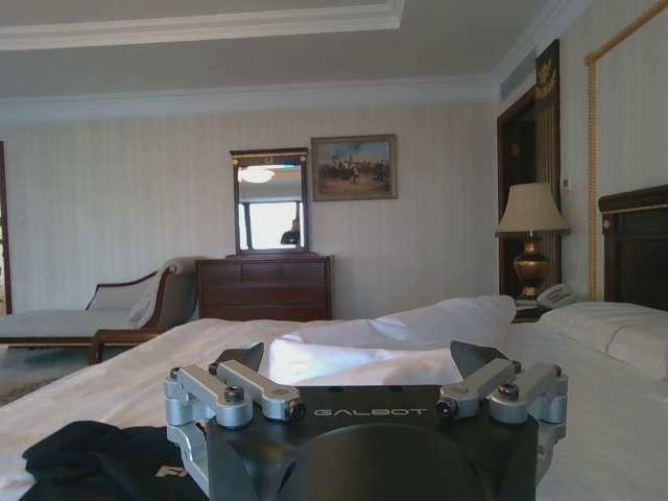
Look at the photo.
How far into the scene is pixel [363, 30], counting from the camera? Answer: 2862 millimetres
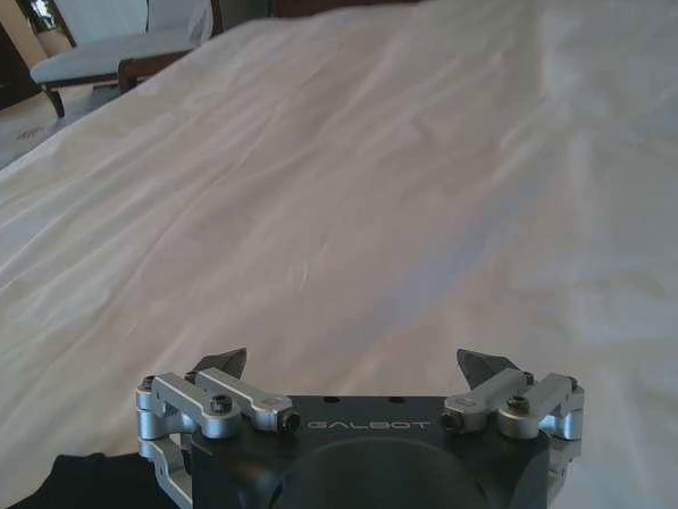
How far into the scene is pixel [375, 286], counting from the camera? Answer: 352 millimetres
